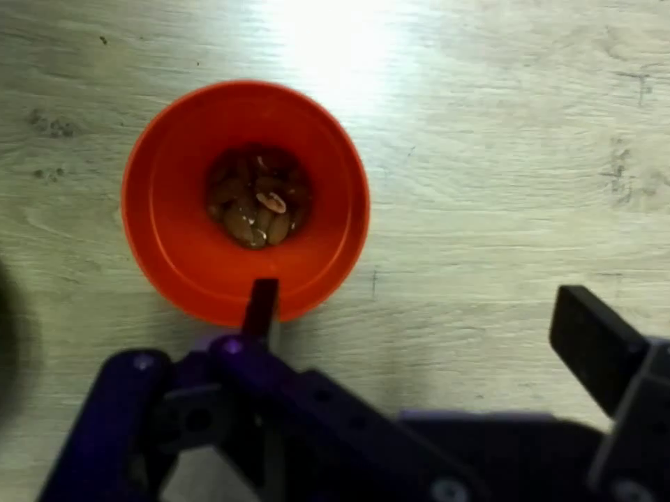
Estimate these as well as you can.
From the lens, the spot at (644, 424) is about 87 millimeters away.
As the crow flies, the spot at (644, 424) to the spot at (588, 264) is 256 millimeters.
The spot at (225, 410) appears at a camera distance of 114 millimeters.
